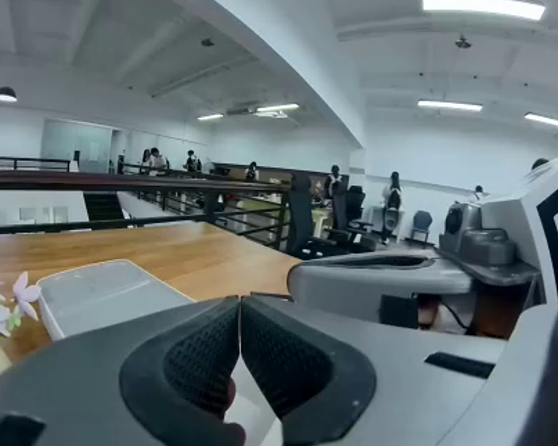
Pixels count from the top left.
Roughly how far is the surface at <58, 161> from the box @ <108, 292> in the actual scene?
19.1 feet
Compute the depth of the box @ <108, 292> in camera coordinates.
0.9 feet
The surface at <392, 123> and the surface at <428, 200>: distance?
7.2 feet
